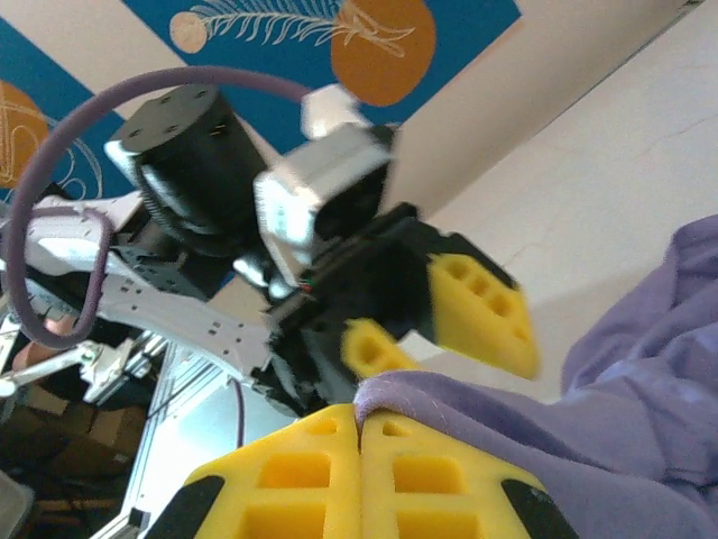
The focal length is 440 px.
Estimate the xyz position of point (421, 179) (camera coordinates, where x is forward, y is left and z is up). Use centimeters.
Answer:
(76.5, -11.2, 15.7)

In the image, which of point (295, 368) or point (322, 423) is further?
point (295, 368)

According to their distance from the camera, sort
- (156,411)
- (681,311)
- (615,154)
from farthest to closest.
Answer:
(156,411) → (615,154) → (681,311)

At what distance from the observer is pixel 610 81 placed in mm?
624

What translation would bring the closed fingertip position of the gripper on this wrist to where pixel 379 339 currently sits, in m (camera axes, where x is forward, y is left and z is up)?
(0.080, -0.008, 0.006)

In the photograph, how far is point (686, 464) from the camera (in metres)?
0.255

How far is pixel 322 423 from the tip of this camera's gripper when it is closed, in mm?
15

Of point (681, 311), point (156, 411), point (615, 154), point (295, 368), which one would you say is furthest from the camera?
point (156, 411)

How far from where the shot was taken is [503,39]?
2.193 feet

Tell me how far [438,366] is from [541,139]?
38.0 centimetres

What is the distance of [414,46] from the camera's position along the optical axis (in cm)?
65.1

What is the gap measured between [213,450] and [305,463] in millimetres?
759

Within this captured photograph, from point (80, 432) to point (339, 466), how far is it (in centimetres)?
333.5

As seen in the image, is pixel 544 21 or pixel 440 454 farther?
pixel 544 21

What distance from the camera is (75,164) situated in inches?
25.88

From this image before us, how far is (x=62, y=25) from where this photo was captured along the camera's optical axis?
0.567 metres

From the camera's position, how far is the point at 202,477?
0.208 feet

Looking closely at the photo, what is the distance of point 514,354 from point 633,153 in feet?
1.510

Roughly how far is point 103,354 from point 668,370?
1.412m

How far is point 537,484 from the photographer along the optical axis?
0.207ft

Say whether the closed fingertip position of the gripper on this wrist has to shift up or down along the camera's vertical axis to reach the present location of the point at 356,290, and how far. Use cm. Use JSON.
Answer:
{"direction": "up", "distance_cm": 2.4}

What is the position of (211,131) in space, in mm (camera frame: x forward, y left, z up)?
(205, 68, 64)

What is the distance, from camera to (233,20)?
594 mm

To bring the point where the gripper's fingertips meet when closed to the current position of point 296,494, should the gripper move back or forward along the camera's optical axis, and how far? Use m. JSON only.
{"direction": "back", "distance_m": 0.034}

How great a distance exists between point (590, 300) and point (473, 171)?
1.277 feet

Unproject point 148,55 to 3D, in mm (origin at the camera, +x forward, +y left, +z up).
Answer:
(599, 286, 293)

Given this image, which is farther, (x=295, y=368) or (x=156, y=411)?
(x=156, y=411)
